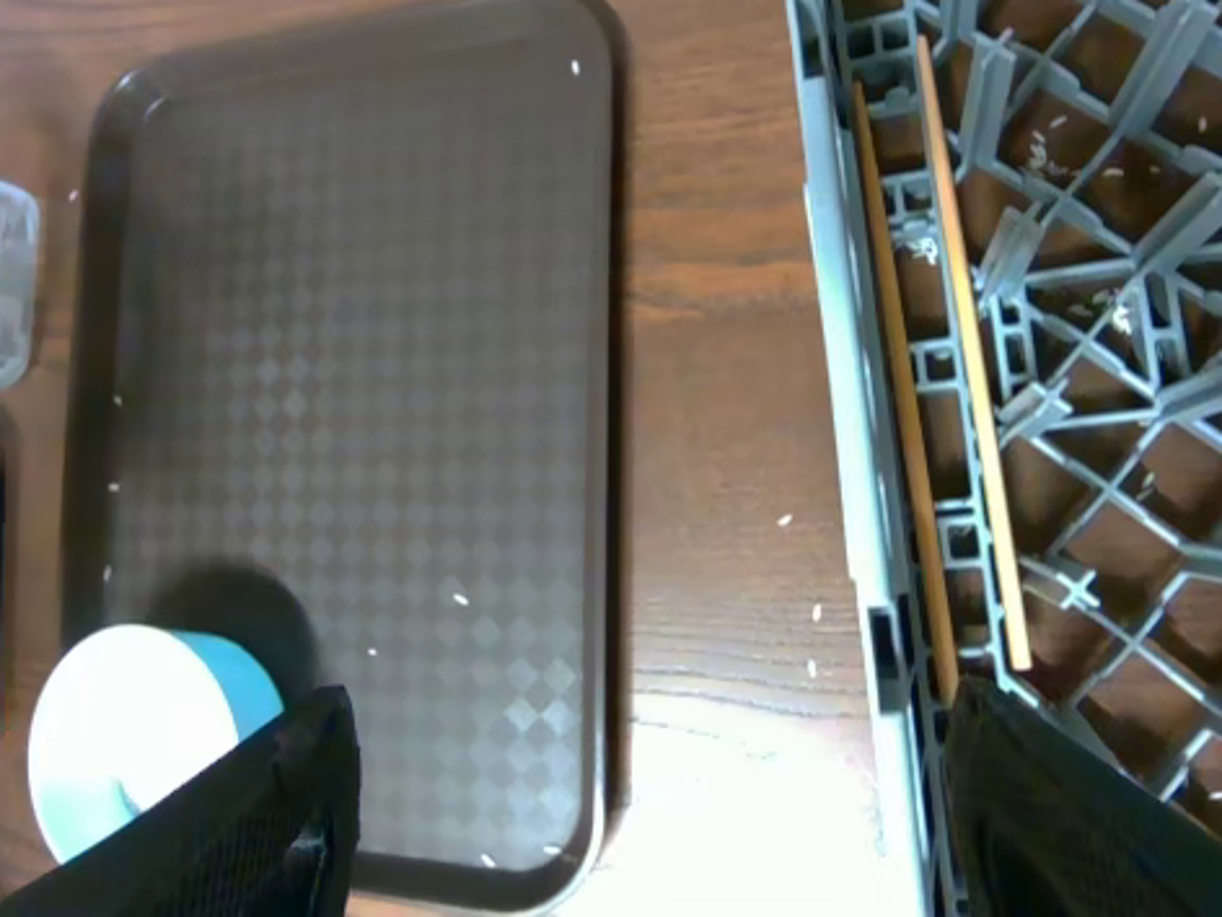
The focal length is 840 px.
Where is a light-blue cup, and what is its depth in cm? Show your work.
Pixel: (159, 695)
Endpoints: (29, 785), (230, 643)
Span in the image = √((230 - 29)² + (785 - 643)²) = 246 px
Real span ≈ 12.5 cm
Depth = focal length · real span / span in the image = 840 · 12.5 / 246 = 42.7 cm
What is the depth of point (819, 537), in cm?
34.2
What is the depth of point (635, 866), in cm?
35.2
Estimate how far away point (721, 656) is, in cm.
34.9
